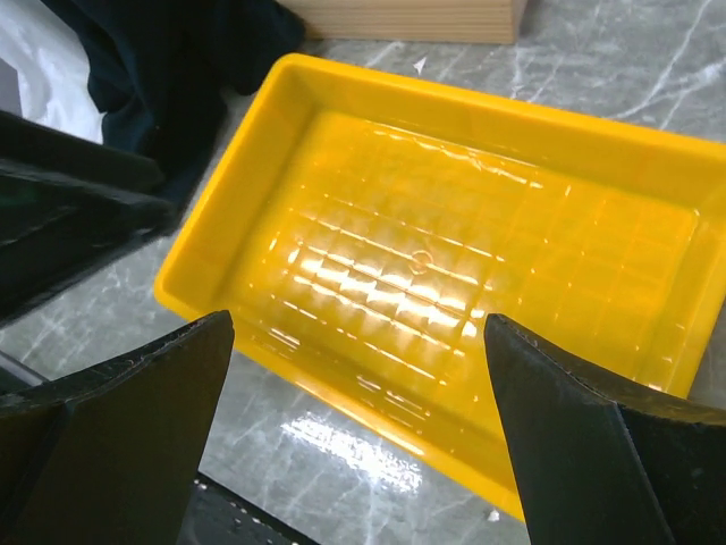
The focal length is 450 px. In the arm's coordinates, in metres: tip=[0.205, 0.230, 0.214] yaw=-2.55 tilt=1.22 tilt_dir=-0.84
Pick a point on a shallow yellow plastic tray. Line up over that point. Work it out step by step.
Shallow yellow plastic tray: pixel (379, 210)
Spot straight below the gripper: (462, 375)
Offset right in the image ≈ -0.063 m
Offset up in the image ≈ 0.143 m
Image right, in the arm's axes = (cos(yaw), sin(yaw)) = (cos(-2.55), sin(-2.55)) = (-0.830, -0.558)
Image up, in the arm's axes = (-sin(yaw), cos(yaw)) = (0.558, -0.830)
Move = offset right × image right + offset up × image up = -0.063 × (-0.830, -0.558) + 0.143 × (0.558, -0.830) = (0.132, -0.084) m
New position = tip + move = (0.205, 0.230) + (0.132, -0.084) = (0.337, 0.146) m
Distance to move = √(0.132² + (-0.084)²) = 0.156 m
Lined up before the move (within 0.02 m)? 0.156 ≥ 0.02, so no
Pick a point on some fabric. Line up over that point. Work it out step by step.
Fabric: pixel (162, 56)
Spot straight below the gripper: (462, 375)
Offset right in the image ≈ -0.237 m
Offset up in the image ≈ 0.283 m
Image right, in the arm's axes = (cos(yaw), sin(yaw)) = (cos(-2.55), sin(-2.55)) = (-0.830, -0.558)
Image up, in the arm's axes = (-sin(yaw), cos(yaw)) = (0.558, -0.830)
Move = offset right × image right + offset up × image up = -0.237 × (-0.830, -0.558) + 0.283 × (0.558, -0.830) = (0.355, -0.103) m
New position = tip + move = (0.205, 0.230) + (0.355, -0.103) = (0.560, 0.127) m
Distance to move = √(0.355² + (-0.103)²) = 0.370 m
Lined up before the move (within 0.02 m)? 0.370 ≥ 0.02, so no
